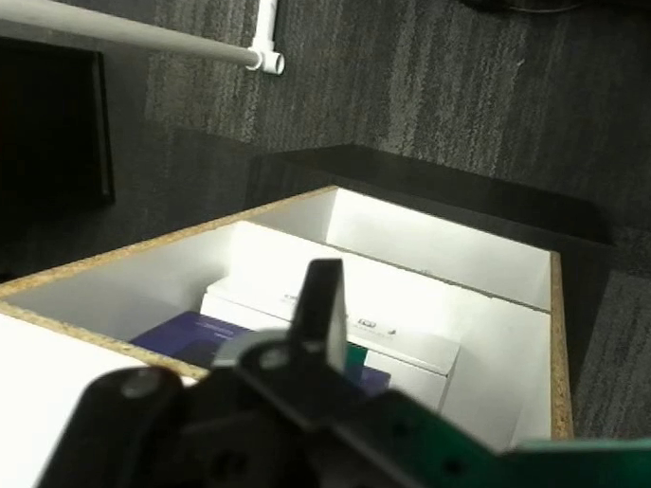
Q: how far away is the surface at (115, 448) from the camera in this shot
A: 9.5 centimetres
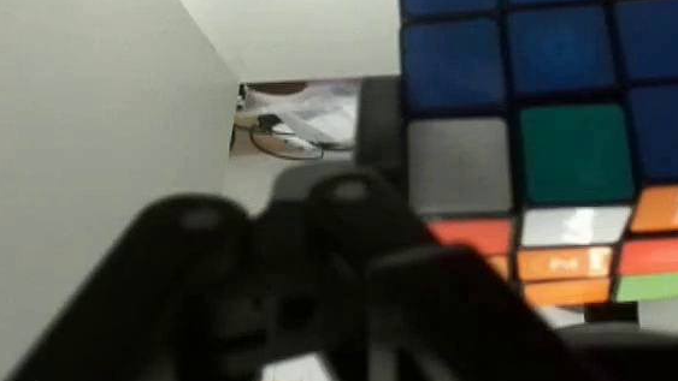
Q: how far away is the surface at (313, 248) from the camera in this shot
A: 11.9 centimetres
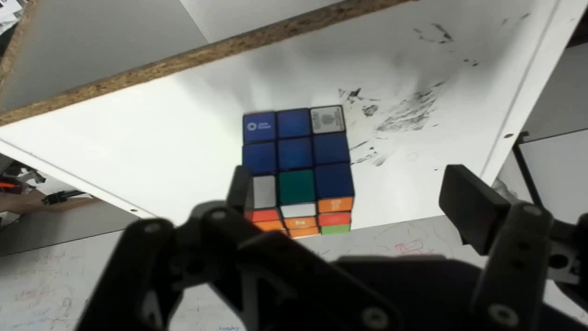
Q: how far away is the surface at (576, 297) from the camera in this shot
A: 11.0 centimetres
